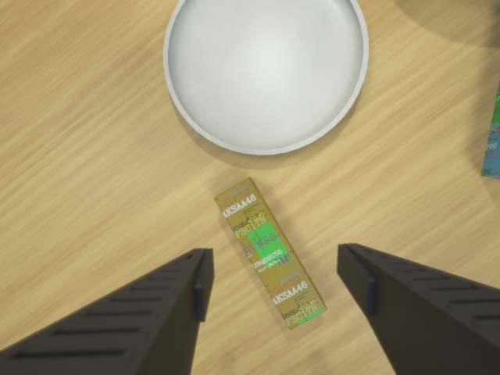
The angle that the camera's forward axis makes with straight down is 4°.
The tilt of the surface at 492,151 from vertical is 0°.
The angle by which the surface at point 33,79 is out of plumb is 90°.
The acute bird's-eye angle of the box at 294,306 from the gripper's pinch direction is 61°.
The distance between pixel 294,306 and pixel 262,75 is 17.6 cm.
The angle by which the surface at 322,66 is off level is 0°.
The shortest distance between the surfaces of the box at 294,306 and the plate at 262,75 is 1.7 cm.
